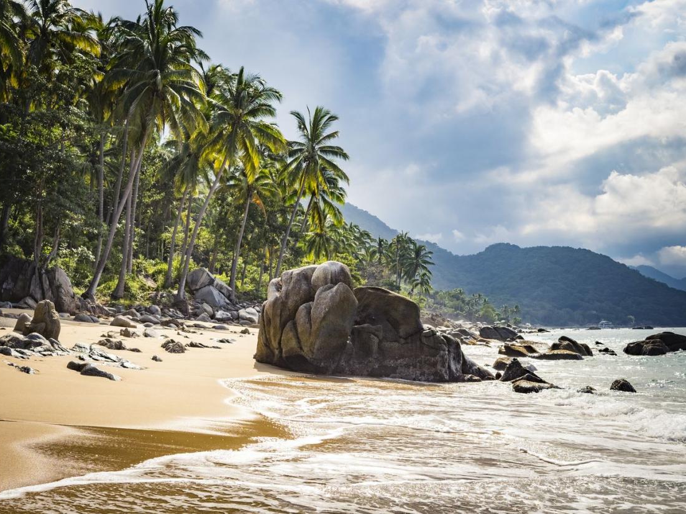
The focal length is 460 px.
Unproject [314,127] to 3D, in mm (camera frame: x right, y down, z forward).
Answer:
(-2069, -9376, 33541)

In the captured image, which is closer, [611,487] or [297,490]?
[297,490]

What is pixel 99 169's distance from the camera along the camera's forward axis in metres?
27.5

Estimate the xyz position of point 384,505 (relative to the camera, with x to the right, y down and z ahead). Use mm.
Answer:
(258, 1569, 2941)

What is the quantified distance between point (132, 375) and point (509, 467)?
574 centimetres

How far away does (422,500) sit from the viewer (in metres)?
3.13

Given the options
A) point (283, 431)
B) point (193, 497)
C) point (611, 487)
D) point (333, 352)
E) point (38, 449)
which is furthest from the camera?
point (333, 352)

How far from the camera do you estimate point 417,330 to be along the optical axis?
41.8 ft

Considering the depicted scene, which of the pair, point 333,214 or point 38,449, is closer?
point 38,449

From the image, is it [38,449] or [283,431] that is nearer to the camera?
[38,449]

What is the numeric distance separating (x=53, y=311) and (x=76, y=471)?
7.58 m

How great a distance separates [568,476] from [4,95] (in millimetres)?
26109

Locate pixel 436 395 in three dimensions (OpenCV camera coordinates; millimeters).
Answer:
(1867, 2770, 9382)

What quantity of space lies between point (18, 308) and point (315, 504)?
18562mm

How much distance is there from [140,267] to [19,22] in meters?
16.7

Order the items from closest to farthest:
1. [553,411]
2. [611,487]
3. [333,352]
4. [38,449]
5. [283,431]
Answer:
[38,449] → [611,487] → [283,431] → [553,411] → [333,352]

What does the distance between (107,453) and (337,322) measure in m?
8.26

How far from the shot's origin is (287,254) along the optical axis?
44.9 meters

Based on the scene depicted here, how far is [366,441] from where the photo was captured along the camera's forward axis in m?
4.83

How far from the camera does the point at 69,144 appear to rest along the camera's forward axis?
20941mm

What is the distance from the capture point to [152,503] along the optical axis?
8.42 feet

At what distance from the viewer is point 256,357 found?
12467mm

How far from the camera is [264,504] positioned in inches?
108
